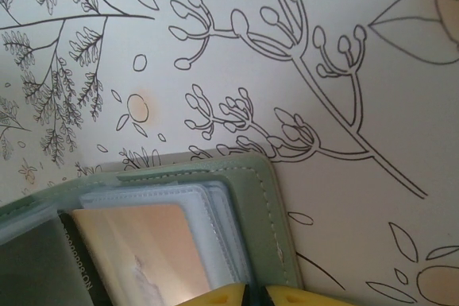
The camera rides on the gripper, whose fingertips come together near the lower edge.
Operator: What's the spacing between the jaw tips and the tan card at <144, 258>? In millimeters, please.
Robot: 44 mm.
